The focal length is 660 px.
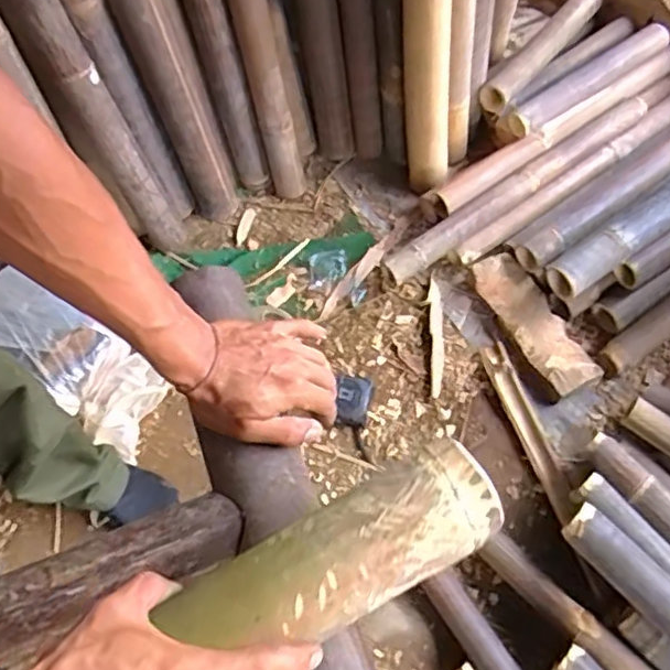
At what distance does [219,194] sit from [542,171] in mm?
639

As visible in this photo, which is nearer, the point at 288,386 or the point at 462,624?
the point at 288,386

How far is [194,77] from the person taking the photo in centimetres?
114.0

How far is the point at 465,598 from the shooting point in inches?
40.40

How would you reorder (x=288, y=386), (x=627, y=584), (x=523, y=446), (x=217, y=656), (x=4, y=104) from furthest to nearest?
(x=523, y=446) > (x=627, y=584) > (x=288, y=386) > (x=217, y=656) > (x=4, y=104)

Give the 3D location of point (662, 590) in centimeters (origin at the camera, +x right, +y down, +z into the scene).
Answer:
(44.7, 34.6, 90.3)

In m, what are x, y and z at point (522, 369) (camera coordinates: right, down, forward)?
(0.341, 0.062, 1.186)

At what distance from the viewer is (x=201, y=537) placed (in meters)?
0.499

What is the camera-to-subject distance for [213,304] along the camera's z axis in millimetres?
566

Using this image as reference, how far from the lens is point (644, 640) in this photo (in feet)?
3.032

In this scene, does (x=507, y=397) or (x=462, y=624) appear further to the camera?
(x=507, y=397)

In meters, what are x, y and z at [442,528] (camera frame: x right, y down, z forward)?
(0.068, 0.120, 0.423)

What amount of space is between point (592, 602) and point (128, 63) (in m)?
1.103

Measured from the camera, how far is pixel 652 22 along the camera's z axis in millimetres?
1299

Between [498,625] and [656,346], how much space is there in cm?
55.6

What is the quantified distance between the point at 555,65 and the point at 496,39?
0.198 meters

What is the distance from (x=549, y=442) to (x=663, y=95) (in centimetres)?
81.9

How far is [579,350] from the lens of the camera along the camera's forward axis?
3.831 feet

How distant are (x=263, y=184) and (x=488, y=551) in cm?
81.7

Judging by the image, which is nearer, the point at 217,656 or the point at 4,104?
the point at 4,104

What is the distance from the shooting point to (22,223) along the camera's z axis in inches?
14.69

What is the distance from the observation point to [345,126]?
1.332 m

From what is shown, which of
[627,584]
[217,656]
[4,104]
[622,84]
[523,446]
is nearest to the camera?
[4,104]
